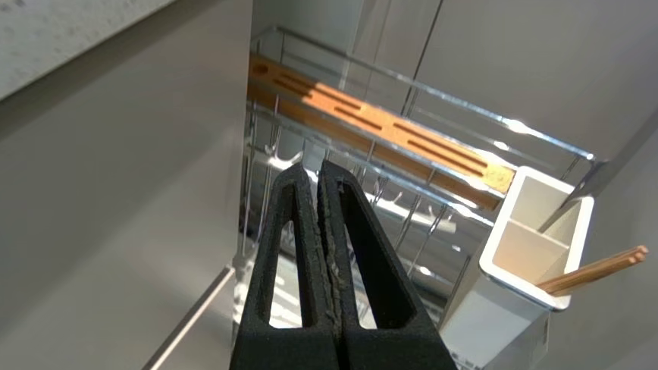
Prompt: Which one is farther, camera-wise: the caddy at (497, 313) or the spot at (117, 187)?
1: the caddy at (497, 313)
2: the spot at (117, 187)
Response: 1: the caddy at (497, 313)

Prompt: Measure the spot at (548, 242) to the caddy at (497, 313), straight line.
1: 8.3cm
2: 3.8cm
3: 1.8cm
Response: 1: 8.3cm

Prompt: From the camera, how far is the spot at (112, 193)?
1: 7.7cm
2: 11.9cm
3: 28.1cm
4: 18.3cm
Response: 3: 28.1cm

Prompt: How far off is the spot at (622, 319) from whoever took this picture?
1: 168.0cm
2: 85.6cm
3: 43.6cm
4: 22.2cm
Response: 3: 43.6cm

Prompt: Kindly provide the distance between the spot at (117, 187) and the spot at (176, 66).
1: 1.9cm
2: 8.2cm
3: 3.9cm
Response: 2: 8.2cm

